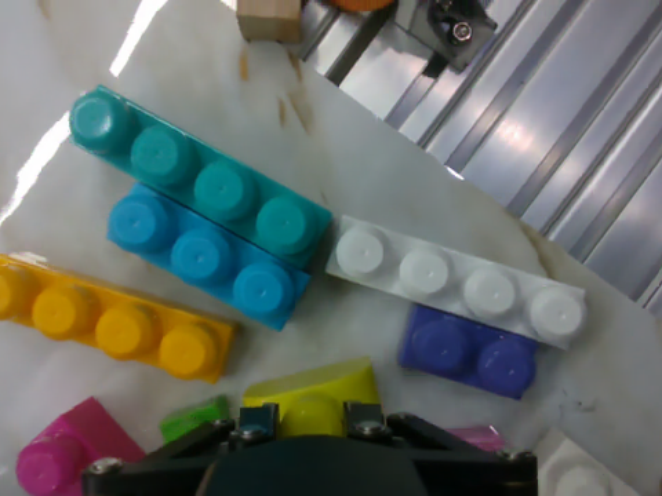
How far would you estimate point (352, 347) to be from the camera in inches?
13.07

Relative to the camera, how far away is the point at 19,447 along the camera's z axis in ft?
1.098

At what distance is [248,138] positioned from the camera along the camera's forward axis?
0.330 m

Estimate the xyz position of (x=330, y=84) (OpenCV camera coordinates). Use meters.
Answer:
(0.000, -0.087, 0.329)

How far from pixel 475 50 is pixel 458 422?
0.644 ft

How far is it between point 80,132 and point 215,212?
0.069m

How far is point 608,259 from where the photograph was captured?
332 millimetres

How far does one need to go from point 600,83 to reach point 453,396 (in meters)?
0.182

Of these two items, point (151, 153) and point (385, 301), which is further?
point (385, 301)

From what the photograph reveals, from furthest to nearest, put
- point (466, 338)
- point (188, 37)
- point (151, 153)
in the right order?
point (188, 37)
point (466, 338)
point (151, 153)

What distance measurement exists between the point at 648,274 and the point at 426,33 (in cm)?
17.2

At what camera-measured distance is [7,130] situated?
330 millimetres

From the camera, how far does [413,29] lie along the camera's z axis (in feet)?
1.068

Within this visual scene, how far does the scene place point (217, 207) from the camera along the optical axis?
27.4cm

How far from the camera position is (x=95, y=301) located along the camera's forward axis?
1.003 feet

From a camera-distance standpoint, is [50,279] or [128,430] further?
[128,430]

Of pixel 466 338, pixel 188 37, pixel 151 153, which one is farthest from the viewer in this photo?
pixel 188 37

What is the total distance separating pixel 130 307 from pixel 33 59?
0.146 m

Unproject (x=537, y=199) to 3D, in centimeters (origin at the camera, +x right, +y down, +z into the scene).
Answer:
(10.9, -2.6, 33.2)

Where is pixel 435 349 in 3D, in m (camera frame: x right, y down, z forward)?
(0.049, 0.047, 0.293)

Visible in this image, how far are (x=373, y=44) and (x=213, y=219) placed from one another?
12.9 cm

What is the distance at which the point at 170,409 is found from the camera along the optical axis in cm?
33.3
